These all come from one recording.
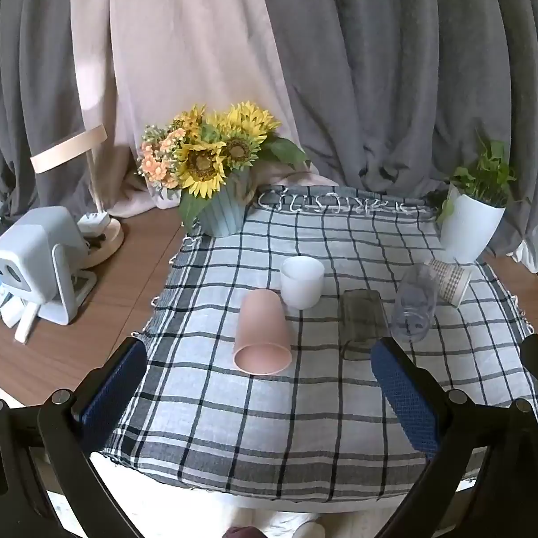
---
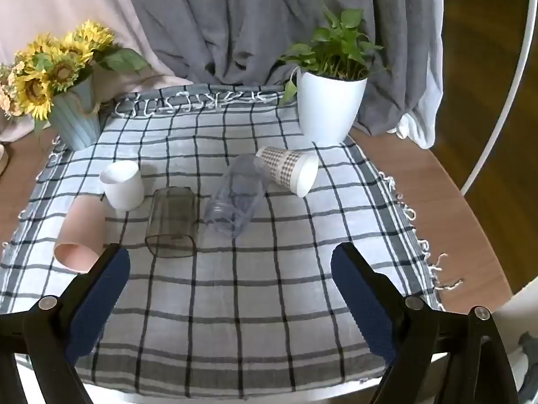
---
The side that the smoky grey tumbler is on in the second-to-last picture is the right.
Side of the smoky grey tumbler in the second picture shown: left.
